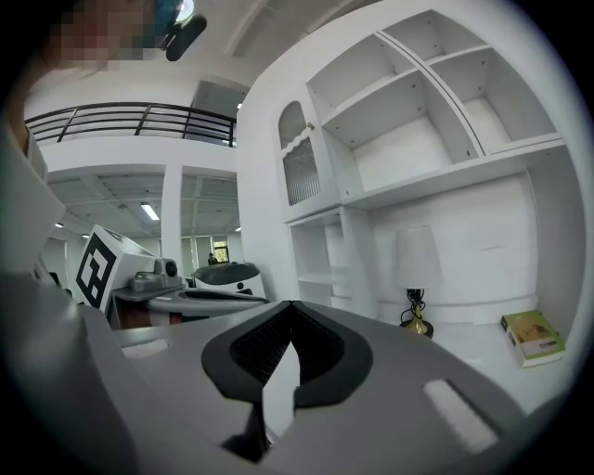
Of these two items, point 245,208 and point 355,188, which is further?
point 245,208

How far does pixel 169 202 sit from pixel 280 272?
1.557 meters

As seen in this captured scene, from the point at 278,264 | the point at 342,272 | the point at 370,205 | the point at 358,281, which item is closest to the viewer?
the point at 358,281

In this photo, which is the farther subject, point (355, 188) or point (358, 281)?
point (355, 188)

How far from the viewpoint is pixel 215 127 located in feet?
6.599

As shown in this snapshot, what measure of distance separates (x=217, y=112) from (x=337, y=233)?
3.086 meters

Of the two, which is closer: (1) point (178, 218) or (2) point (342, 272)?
(2) point (342, 272)

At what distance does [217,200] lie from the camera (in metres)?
3.036

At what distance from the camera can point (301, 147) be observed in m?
0.526

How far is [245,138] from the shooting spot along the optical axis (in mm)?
1673

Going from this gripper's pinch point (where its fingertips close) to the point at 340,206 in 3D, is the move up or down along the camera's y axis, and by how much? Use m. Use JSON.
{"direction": "up", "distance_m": 0.139}

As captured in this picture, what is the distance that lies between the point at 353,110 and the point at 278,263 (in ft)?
3.603

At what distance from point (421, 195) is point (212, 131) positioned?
9.869ft

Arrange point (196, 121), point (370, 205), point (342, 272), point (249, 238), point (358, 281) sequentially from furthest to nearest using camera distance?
point (196, 121)
point (249, 238)
point (342, 272)
point (370, 205)
point (358, 281)

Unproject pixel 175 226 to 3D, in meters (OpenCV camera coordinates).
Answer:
(-1.375, -0.076, 1.365)

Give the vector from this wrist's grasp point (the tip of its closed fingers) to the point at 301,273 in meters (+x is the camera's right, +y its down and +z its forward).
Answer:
(0.043, 0.128, 0.515)

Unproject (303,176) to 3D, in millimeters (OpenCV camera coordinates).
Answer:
(39, -224, 531)

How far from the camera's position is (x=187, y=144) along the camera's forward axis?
1.487 metres

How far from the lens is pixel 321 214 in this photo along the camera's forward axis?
19.23 inches

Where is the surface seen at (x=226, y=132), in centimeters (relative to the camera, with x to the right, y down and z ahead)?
(-121.7, -186.4, 211.1)

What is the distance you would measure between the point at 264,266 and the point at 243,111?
242.6 centimetres

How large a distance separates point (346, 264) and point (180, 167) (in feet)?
7.085

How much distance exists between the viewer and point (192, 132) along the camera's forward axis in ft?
5.750

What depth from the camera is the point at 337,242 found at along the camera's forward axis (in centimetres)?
72.3

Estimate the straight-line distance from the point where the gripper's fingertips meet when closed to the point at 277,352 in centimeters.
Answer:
4.1

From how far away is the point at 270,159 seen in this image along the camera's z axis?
1.176m

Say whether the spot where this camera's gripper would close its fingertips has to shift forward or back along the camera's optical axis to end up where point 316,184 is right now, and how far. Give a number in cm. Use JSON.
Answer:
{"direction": "forward", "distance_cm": 37.3}
